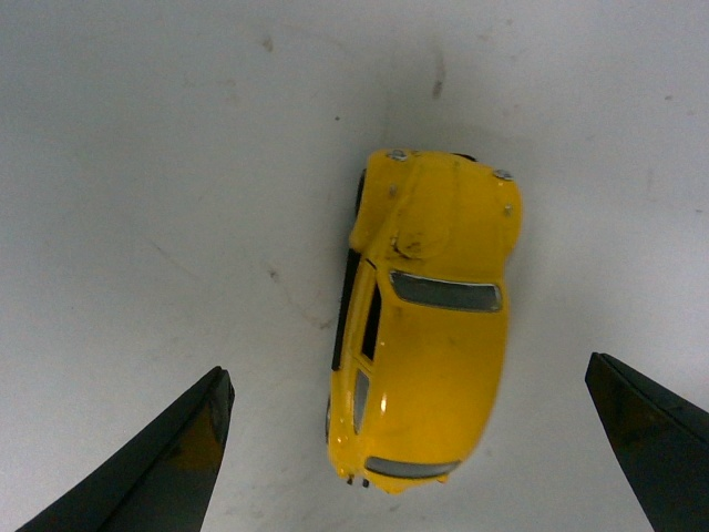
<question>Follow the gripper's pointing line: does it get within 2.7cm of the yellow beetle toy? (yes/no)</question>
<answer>Yes</answer>
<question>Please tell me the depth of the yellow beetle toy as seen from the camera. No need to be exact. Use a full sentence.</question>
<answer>The depth of the yellow beetle toy is 10cm.</answer>
